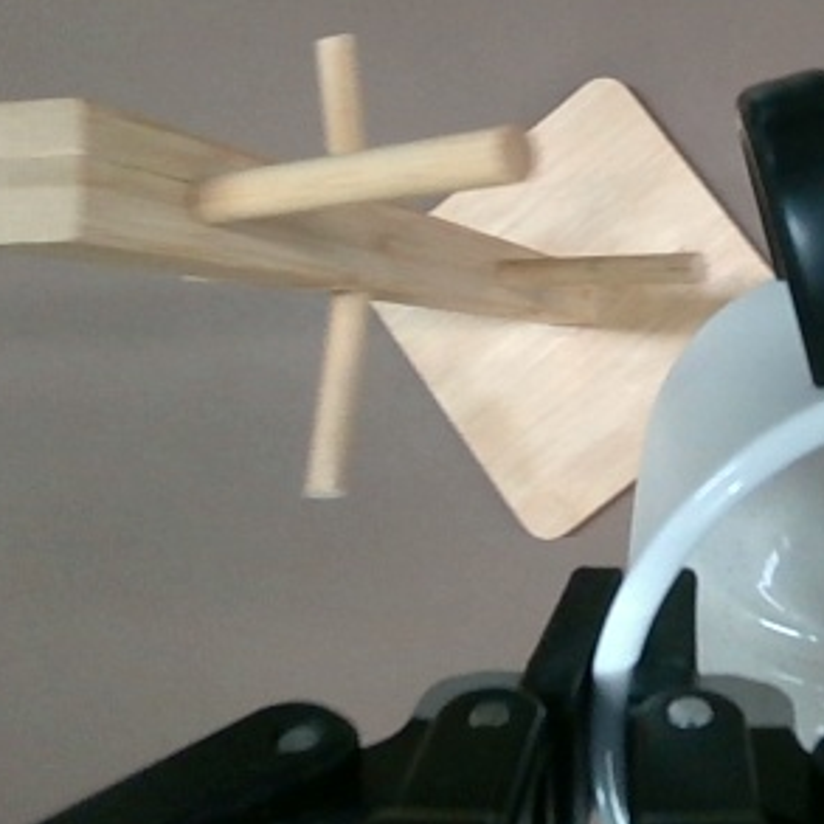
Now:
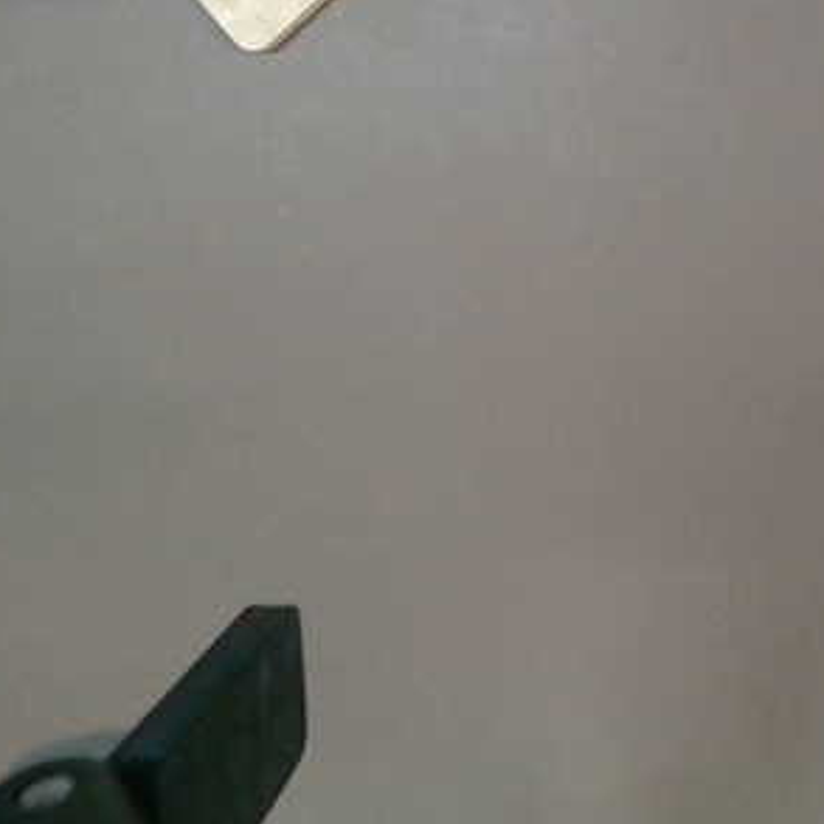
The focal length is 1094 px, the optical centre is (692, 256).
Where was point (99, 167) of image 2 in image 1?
[345, 663]
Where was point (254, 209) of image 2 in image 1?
hidden
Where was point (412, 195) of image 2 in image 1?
hidden
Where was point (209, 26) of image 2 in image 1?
[498, 504]
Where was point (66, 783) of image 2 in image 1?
on the gripper
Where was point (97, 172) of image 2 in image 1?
[341, 669]
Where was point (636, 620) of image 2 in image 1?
out of view
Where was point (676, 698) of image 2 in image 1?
out of view
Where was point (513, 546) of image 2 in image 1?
out of view
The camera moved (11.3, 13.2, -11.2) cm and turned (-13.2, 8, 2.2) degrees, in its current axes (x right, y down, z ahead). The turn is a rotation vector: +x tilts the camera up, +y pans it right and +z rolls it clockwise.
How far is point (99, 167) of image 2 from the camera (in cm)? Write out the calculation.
In image 1: (345, 663)
Lens distortion: small
Corrected for the turn = (345, 663) rotated by (13.2, -8, -2.2) degrees = (205, 423)
Shift in y = 423 - 167 = 256 px
Pixels from centre = 423 - 256 = 167 px
Depth = (focal length * move down - pixels from centre * move ahead) / shift = (1094 * 13.2 - 167 * (-11.2)) / 256 = (14440.8 - (-1870.4)) / 256 = 16311.2 / 256 = 63.7 cm
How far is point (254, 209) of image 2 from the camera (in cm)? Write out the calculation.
In image 1: hidden, so can't triangulate
Depth by eye: about 62.7 cm
